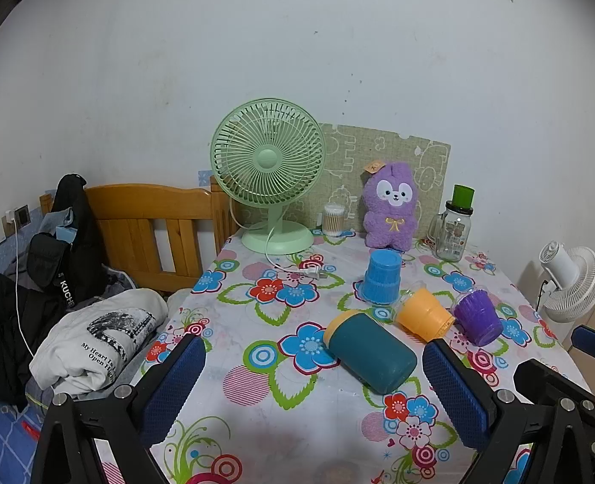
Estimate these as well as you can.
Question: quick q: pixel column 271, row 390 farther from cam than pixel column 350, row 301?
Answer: Nope.

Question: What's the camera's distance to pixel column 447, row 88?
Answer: Roughly 0.529 metres.

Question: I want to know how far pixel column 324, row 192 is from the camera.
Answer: Roughly 0.690 metres.

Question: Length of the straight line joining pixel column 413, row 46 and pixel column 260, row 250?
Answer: Roughly 0.659 metres.

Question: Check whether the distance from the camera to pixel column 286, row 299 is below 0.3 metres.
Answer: Nope.

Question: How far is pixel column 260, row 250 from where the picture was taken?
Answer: Roughly 0.581 metres.

